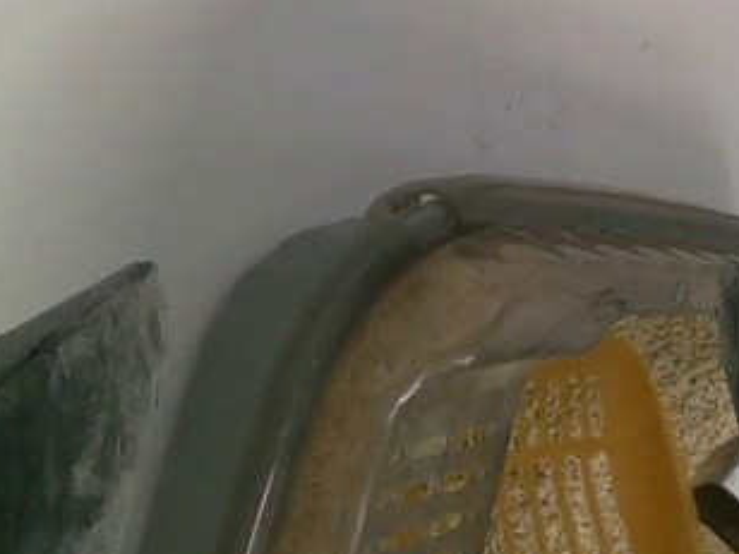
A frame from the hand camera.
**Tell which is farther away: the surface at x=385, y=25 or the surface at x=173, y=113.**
the surface at x=385, y=25

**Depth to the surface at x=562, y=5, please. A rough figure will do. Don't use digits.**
thirty-two centimetres

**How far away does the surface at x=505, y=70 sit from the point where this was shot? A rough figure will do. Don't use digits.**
thirty centimetres

